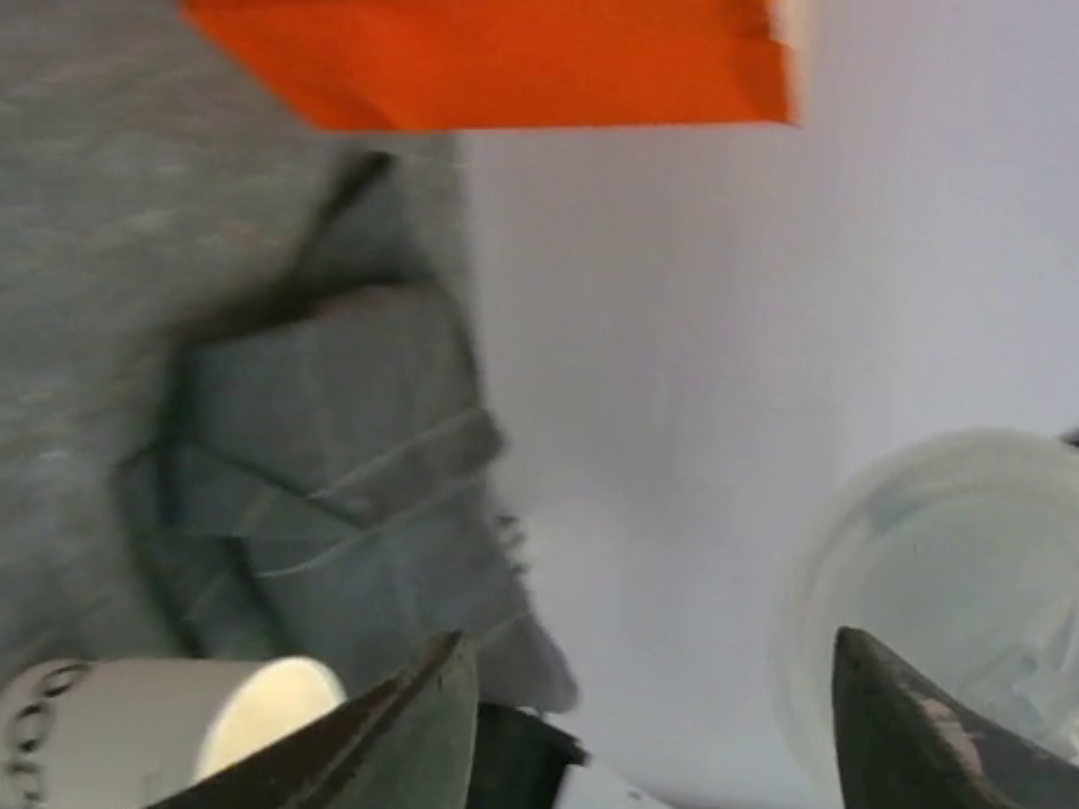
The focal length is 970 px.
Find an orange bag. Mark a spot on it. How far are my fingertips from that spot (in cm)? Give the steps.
Where the fingertips would meet: at (649, 645), depth ≈ 14.9 cm
Orange bag: at (386, 59), depth ≈ 45.1 cm
Forward = object depth - fingertip depth = 45.1 - 14.9 = 30.2 cm
Right of the fingertips ≈ -12.8 cm
Down from the fingertips ≈ -23.8 cm
Total distance = sqrt(forward^2 + right^2 + down^2) = sqrt(30.2^2 + (-12.8)^2 + (-23.8)^2) = 40.5 cm
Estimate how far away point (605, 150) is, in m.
0.712
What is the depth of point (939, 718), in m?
0.104
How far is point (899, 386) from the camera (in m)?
0.721
